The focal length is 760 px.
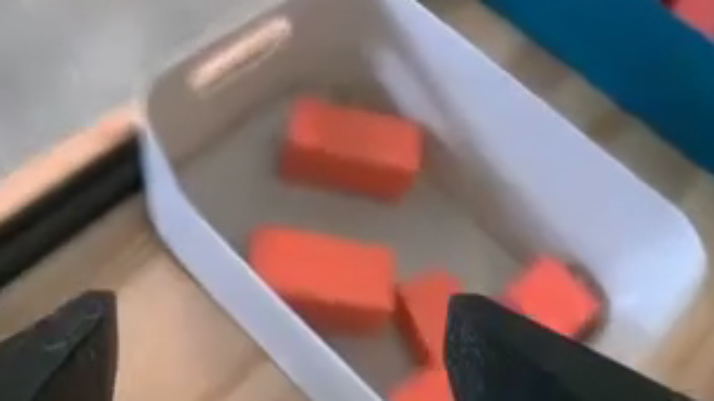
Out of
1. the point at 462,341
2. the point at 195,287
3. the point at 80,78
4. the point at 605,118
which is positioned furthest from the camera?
the point at 80,78

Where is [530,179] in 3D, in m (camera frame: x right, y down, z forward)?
(0.073, -0.009, 0.349)

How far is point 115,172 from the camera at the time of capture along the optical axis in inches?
12.94

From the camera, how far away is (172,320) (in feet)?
1.028

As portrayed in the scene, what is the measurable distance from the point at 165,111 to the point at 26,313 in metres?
0.101

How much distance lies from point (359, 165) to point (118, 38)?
125.6cm

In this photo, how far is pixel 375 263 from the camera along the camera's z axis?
32.0 centimetres

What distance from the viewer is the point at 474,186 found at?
1.224ft

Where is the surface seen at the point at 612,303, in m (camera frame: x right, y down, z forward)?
(0.105, 0.043, 0.342)

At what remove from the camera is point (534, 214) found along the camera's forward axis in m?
0.358

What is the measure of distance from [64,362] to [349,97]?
0.316 metres

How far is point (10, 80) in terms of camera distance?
1.347 m

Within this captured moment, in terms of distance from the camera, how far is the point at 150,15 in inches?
60.10

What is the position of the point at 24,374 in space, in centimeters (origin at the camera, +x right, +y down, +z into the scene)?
(-3.4, 1.8, 7.3)

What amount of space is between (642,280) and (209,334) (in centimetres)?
17.6

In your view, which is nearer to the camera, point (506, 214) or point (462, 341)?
point (462, 341)

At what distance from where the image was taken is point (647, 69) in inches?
16.94

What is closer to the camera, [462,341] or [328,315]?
[462,341]

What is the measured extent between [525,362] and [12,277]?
26.6cm

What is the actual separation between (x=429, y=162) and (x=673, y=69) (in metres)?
0.141

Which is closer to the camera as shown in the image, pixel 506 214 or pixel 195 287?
pixel 195 287

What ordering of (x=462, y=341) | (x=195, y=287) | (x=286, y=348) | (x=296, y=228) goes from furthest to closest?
(x=296, y=228), (x=195, y=287), (x=286, y=348), (x=462, y=341)

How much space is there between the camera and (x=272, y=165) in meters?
0.364
